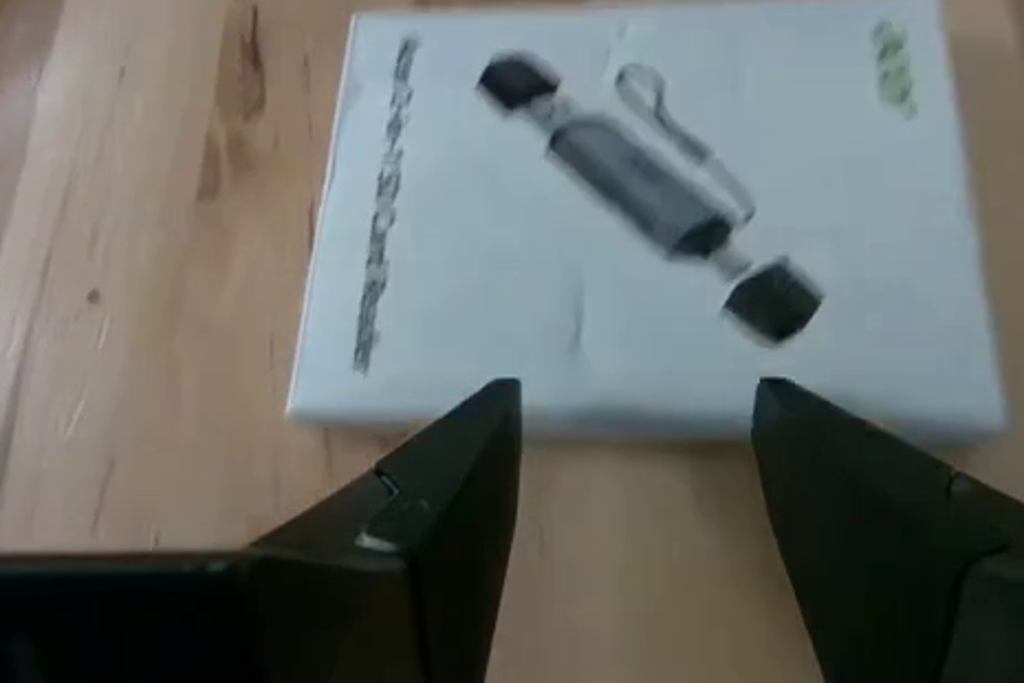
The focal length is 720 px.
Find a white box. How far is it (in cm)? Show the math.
Pixel: (492, 274)
Edges: (320, 217), (972, 217)
Size in the image = 972 - 320 = 652 px
True size ≈ 11.4 cm
Depth = focal length · true size / size in the image = 720 · 11.4 / 652 = 12.6 cm
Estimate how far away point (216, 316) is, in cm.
14.2
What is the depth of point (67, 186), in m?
0.16
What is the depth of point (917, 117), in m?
0.12
